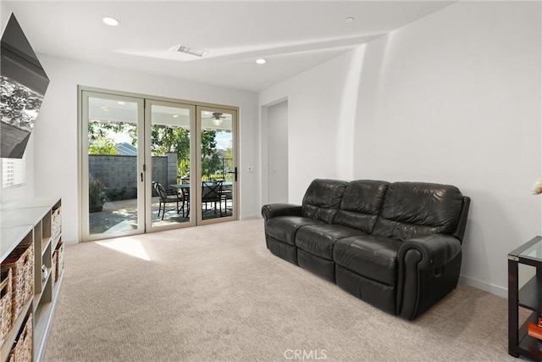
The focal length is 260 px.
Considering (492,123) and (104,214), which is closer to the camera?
(492,123)

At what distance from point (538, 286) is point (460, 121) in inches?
59.3

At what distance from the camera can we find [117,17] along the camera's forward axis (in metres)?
2.71

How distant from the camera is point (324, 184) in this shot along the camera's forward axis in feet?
11.6

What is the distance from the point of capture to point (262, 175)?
5.72 m

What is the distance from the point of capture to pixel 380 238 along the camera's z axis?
247 centimetres

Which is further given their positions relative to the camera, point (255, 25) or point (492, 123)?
point (255, 25)

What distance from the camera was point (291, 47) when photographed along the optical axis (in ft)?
11.4

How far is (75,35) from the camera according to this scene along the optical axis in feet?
10.1

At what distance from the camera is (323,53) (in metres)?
3.71

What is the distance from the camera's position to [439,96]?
2.67 meters

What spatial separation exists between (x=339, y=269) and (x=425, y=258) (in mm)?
803

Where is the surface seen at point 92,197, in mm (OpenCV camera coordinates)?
(-2753, 248, 4070)

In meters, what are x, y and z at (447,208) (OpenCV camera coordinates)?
(1.54, 0.24, 2.30)

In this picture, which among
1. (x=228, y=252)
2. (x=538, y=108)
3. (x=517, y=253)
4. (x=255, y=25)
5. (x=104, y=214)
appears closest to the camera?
(x=517, y=253)

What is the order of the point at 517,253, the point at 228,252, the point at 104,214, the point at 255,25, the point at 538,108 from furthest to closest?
the point at 104,214, the point at 228,252, the point at 255,25, the point at 538,108, the point at 517,253

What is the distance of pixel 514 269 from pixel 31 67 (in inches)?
144

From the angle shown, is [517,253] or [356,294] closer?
[517,253]

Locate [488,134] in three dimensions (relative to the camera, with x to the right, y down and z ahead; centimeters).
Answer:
(193, -41, 234)

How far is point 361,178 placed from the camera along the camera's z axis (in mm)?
3496

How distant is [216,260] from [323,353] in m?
1.84

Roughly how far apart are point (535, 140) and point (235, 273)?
2.88 meters

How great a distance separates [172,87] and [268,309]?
4026 mm
